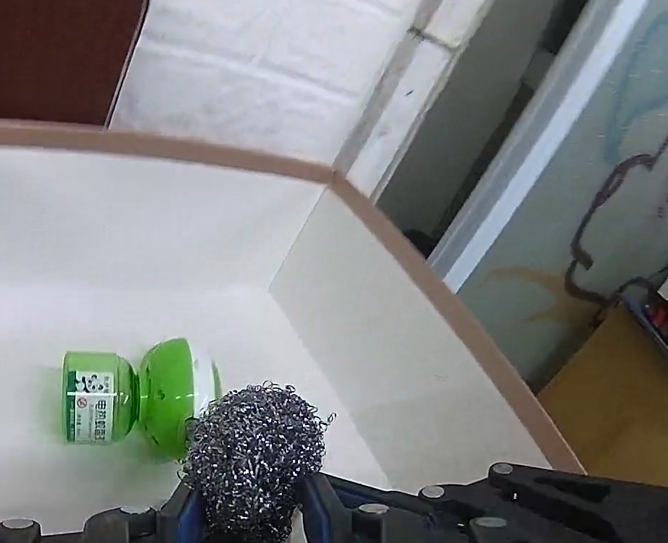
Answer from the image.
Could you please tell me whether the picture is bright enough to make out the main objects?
Yes, it is bright enough.
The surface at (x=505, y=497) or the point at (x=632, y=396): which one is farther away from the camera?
point at (x=632, y=396)
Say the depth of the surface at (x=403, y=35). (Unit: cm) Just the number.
38.5
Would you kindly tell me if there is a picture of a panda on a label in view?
Yes, there is.
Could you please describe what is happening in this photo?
A black robotic gripper is holding a ball of metal scouring wool over a white, open-topped container with a brown rim. A green bottle with a printed label lies on its side in the container. Behind it are a white wall and a pale panel with drawn lines on it.
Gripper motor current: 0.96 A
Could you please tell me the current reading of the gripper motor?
0.96 A
